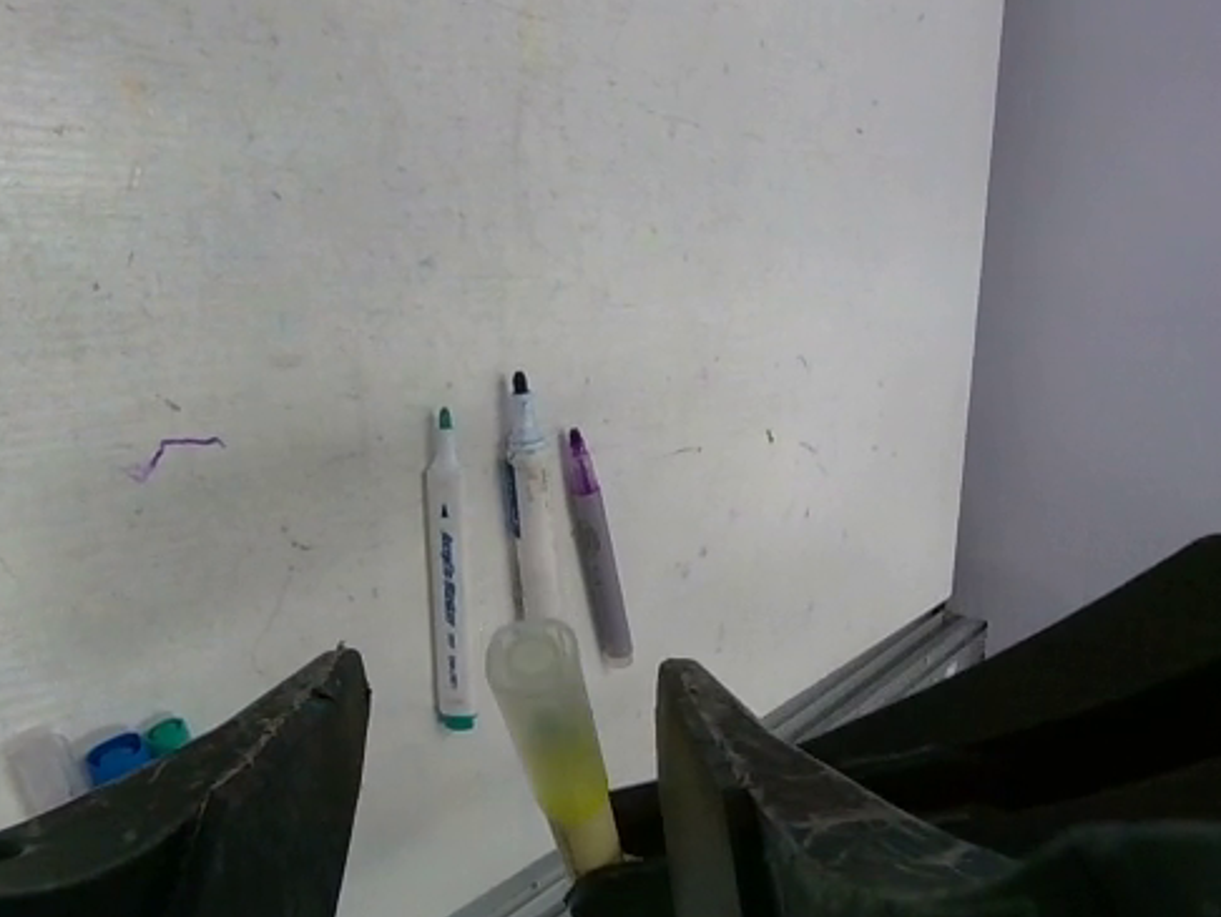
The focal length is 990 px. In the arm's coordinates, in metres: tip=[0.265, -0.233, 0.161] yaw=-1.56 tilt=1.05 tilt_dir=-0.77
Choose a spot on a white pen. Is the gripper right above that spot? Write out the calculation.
White pen: at (443, 481)
Going straight down, the gripper lands at: (508, 678)
Offset right in the image: about 0.117 m, ignoring height (the point only appears left of the landing spot because of the viewpoint)
Offset up in the image: about 0.007 m
Image right, in the arm's axes = (cos(yaw), sin(yaw)) = (cos(-1.56), sin(-1.56)) = (0.011, -1.000)
Image up, in the arm's axes = (-sin(yaw), cos(yaw)) = (1.000, 0.011)
Move = offset right * image right + offset up * image up = 0.117 * (0.011, -1.000) + 0.007 * (1.000, 0.011) = (0.008, -0.117) m
Goal = tip + move = (0.265, -0.233) + (0.008, -0.117) = (0.273, -0.350) m
Distance to move = sqrt(0.008^2 + (-0.117)^2) = 0.117 m
Lined up (within 0.02 m)? 0.117 >= 0.02, so no
